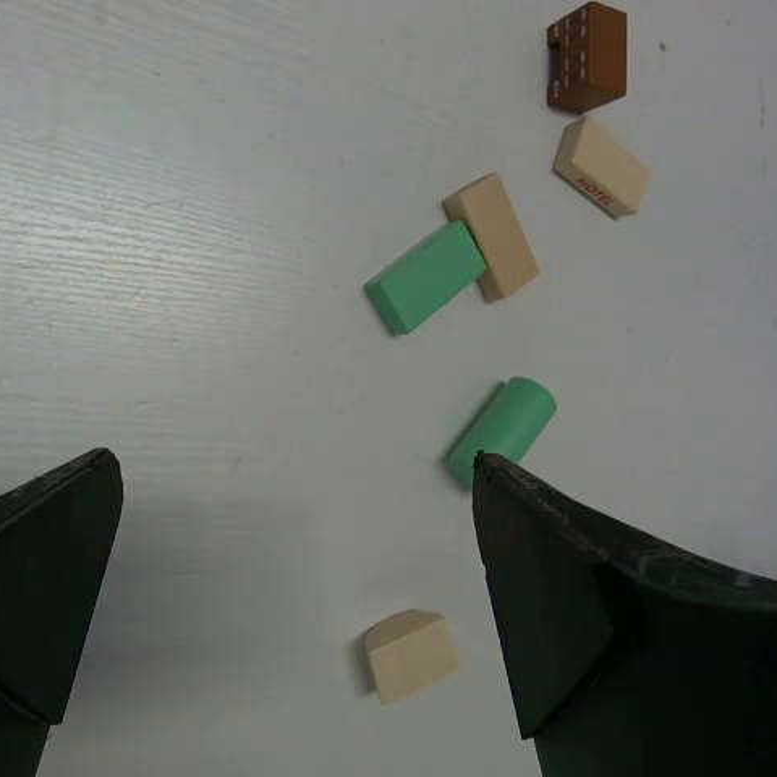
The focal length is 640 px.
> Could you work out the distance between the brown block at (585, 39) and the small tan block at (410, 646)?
Best guess: 328 millimeters.
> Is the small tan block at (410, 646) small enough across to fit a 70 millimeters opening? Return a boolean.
True
